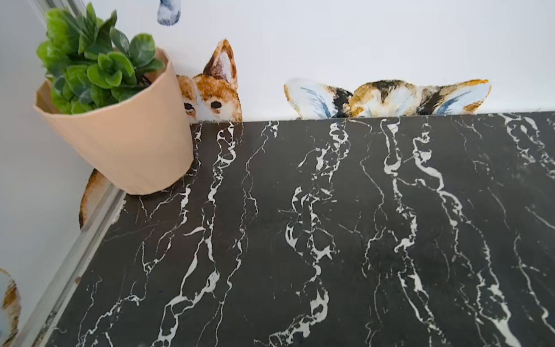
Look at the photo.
[INFO] greater camera distance (pixel (113,68), pixel (301,125)): pixel (301,125)
[INFO] farther from viewpoint pixel (13,52) vs pixel (65,20): pixel (13,52)
[INFO] pixel (21,262) z distance from camera (inches): 12.1
[INFO] pixel (416,3) depth (inches): 13.3
[INFO] lens-to-pixel (536,134) distance (inches): 13.7
